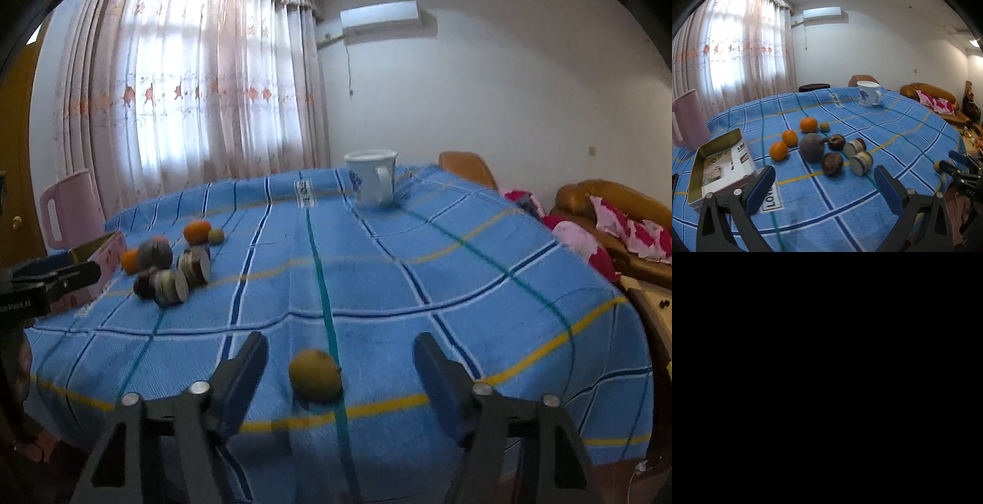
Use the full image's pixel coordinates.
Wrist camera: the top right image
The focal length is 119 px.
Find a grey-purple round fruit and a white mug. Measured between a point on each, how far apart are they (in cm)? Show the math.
Grey-purple round fruit: pixel (811, 150), depth ~ 19.7 cm
White mug: pixel (868, 93), depth ~ 44.3 cm
Offset in the image plane ~ 27.6 cm
Depth offset = 44.3 - 19.7 = 24.6 cm
Distance = sqrt(offset in the image plane**2 + depth offset**2) = sqrt(27.6**2 + 24.6**2) = 37.0 cm
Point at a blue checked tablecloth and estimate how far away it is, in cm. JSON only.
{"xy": [895, 135], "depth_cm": 25.9}
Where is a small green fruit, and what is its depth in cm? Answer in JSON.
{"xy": [824, 126], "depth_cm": 30.5}
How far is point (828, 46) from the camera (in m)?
2.035
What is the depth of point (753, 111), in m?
0.412
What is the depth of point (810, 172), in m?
0.194
